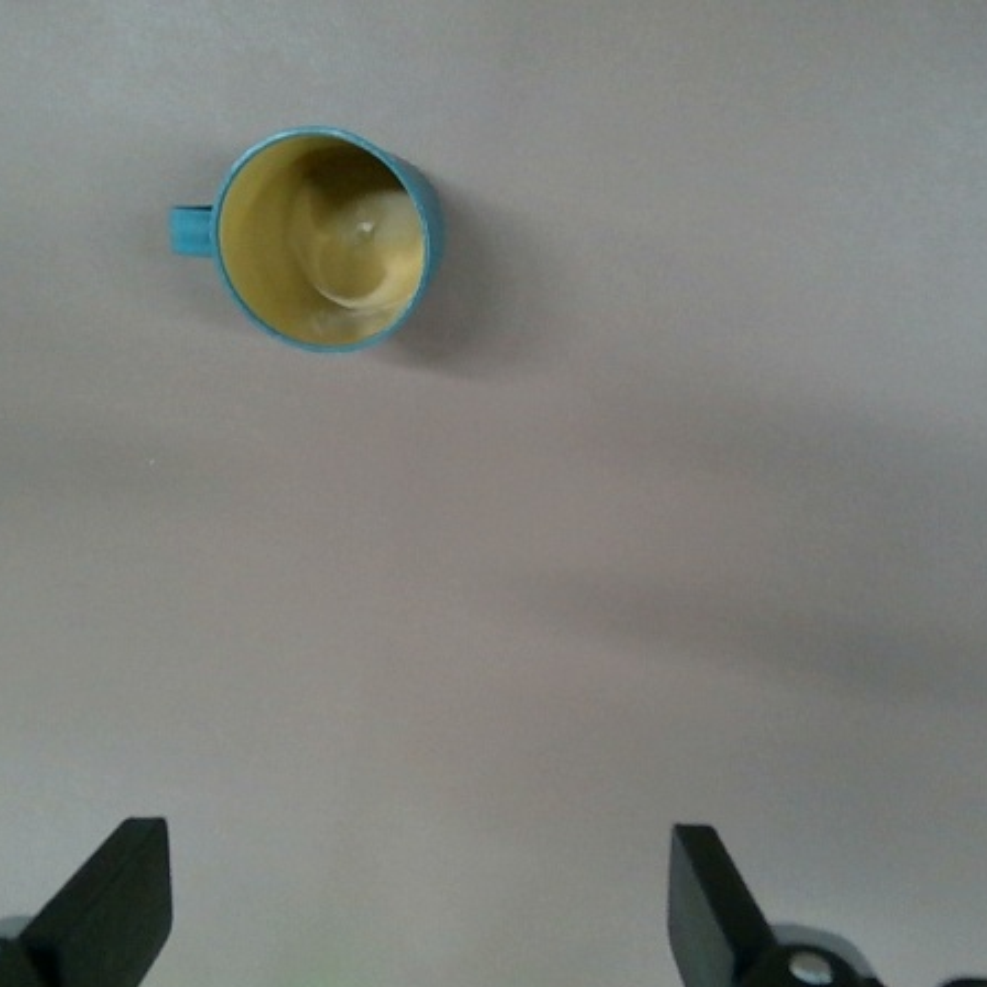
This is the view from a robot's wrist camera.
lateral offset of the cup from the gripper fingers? 2.6 inches left.
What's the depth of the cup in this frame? 16.2 inches.
